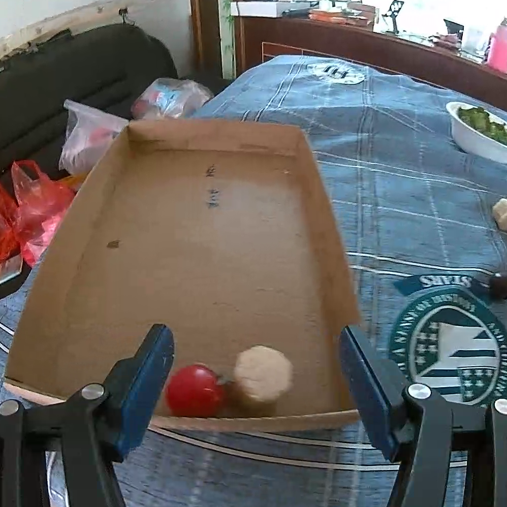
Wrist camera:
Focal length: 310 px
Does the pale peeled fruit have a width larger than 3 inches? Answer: no
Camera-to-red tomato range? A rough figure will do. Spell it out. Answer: six inches
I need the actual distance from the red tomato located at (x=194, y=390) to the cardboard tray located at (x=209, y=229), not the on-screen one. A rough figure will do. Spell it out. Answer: six inches
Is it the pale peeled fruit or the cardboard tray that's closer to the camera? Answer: the pale peeled fruit
